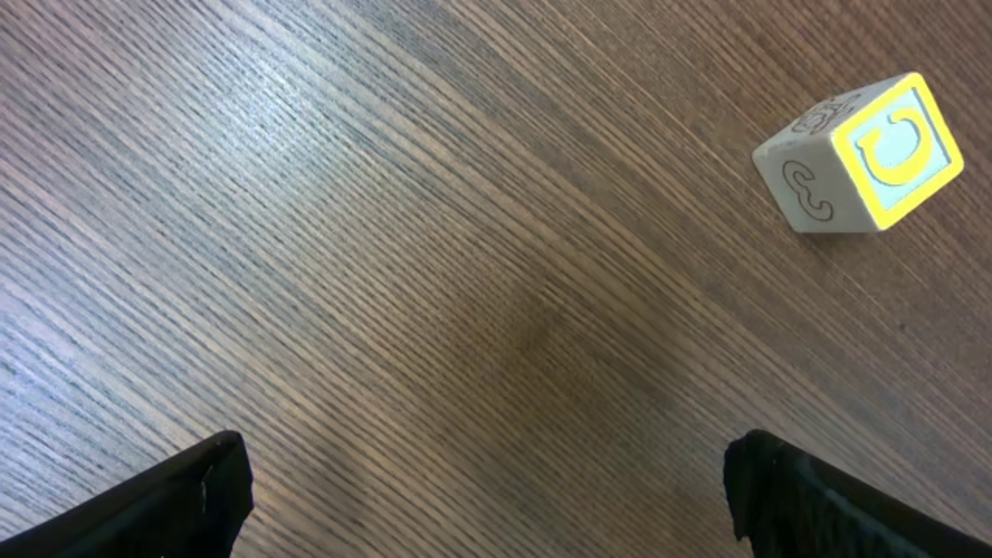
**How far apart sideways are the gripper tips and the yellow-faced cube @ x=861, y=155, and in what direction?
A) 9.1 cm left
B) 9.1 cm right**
B) 9.1 cm right

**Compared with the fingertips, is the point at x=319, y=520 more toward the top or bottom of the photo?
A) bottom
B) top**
A) bottom

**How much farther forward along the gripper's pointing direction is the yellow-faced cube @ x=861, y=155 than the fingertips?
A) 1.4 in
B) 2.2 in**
B) 2.2 in

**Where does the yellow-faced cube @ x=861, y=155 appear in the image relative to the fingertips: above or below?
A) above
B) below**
A) above

